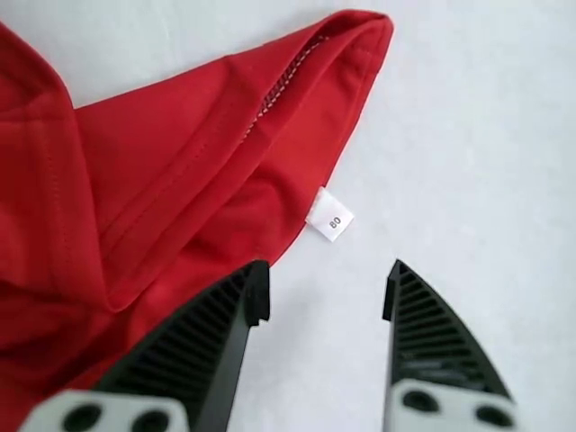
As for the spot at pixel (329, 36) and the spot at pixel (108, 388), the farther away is the spot at pixel (329, 36).
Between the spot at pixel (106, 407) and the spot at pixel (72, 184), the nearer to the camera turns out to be the spot at pixel (106, 407).
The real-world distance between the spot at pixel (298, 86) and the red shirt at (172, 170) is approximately 5.5 centimeters.
